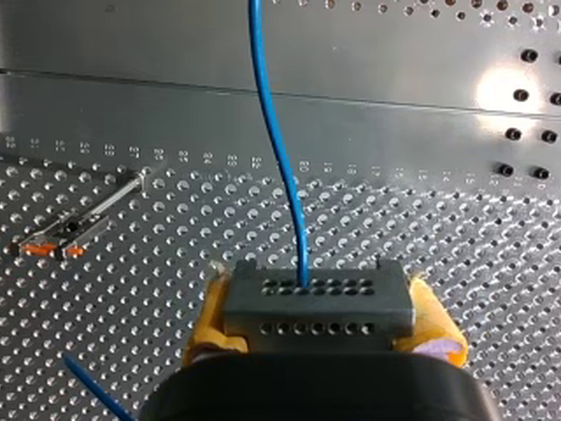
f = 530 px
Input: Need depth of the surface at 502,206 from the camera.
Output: around 44.1 centimetres
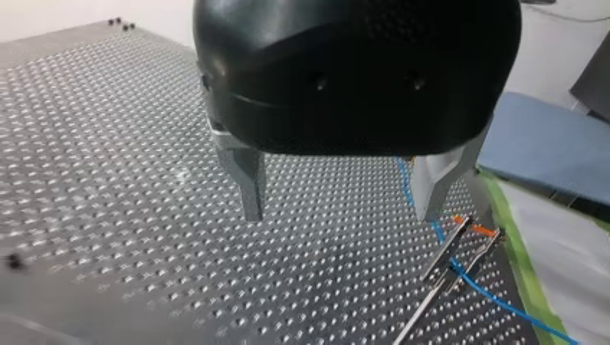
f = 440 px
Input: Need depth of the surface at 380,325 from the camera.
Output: around 42.3 centimetres
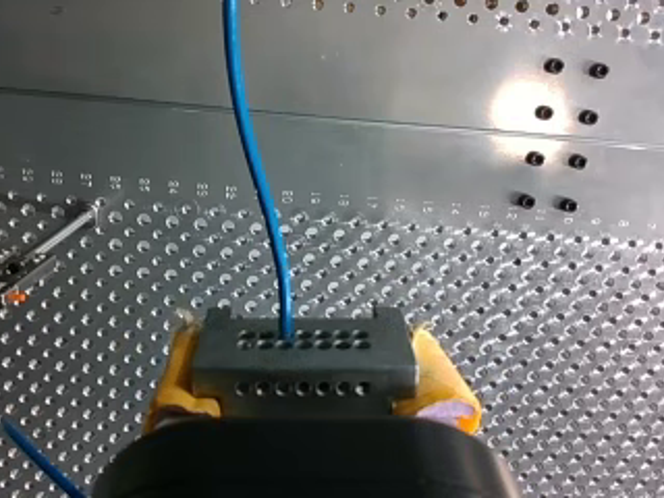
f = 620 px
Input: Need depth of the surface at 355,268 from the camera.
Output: around 45.7 centimetres
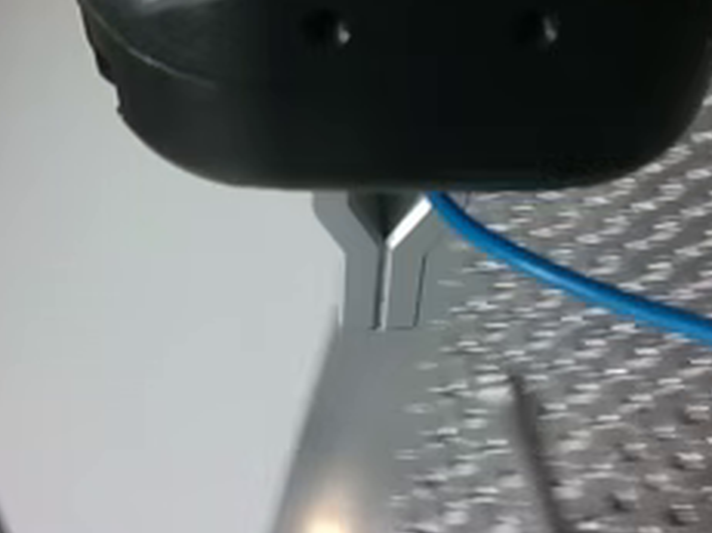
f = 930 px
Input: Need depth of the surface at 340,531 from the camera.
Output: around 37.8 centimetres
